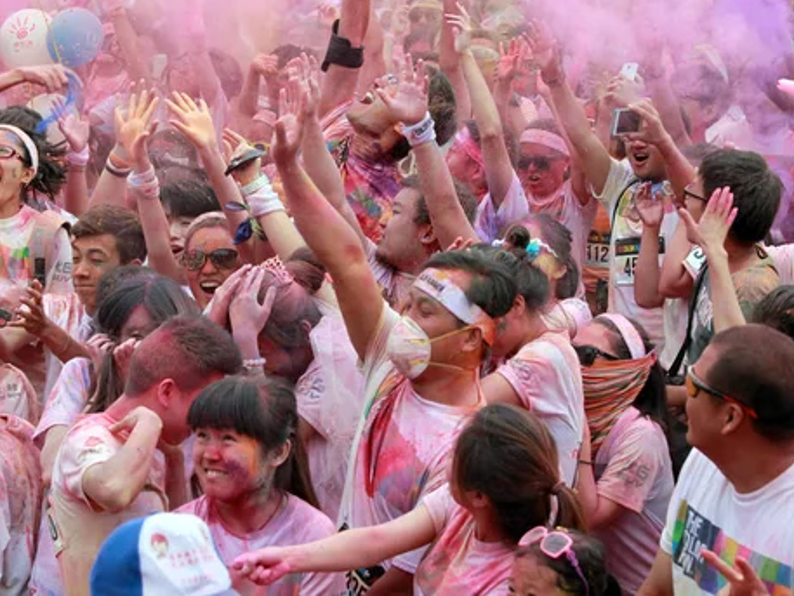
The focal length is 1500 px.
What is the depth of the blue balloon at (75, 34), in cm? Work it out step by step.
Endpoints: (75, 7), (75, 69)
Actual size ≈ 31.0 cm
Size in the image = 69 − 7 = 62 px
Distance from the camera = focal length × actual size ÷ size in the image = 1500 × 31.0 ÷ 62 = 750.0 cm
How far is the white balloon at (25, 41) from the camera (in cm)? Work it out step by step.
Endpoints: (25, 8), (25, 66)
Actual size ≈ 28.8 cm
Size in the image = 66 − 8 = 58 px
Distance from the camera = focal length × actual size ÷ size in the image = 1500 × 28.8 ÷ 58 = 744.8 cm
